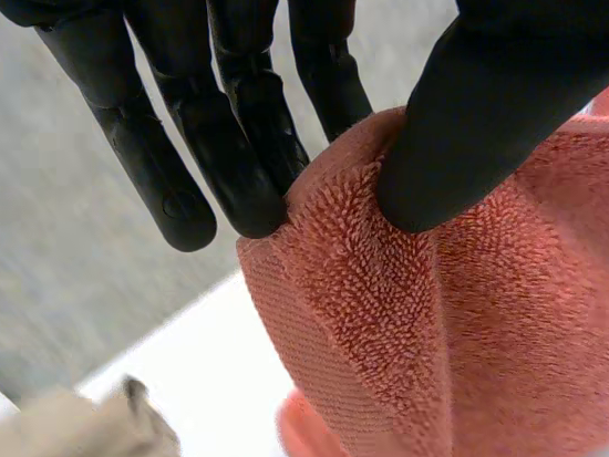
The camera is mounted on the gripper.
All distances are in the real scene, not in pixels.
**Estimate the distance that separates the spot at (x=8, y=339) and the spot at (x=18, y=231).**
About 6.3 inches

**How far is the spot at (x=66, y=155) from where the picture was taken?**
About 24.2 inches

**Let me know whether the spot at (x=18, y=231) is farther from the camera than 50 inches. True or false?**
False

**Tell me the distance from the viewpoint to the spot at (x=27, y=126).**
About 23.2 inches

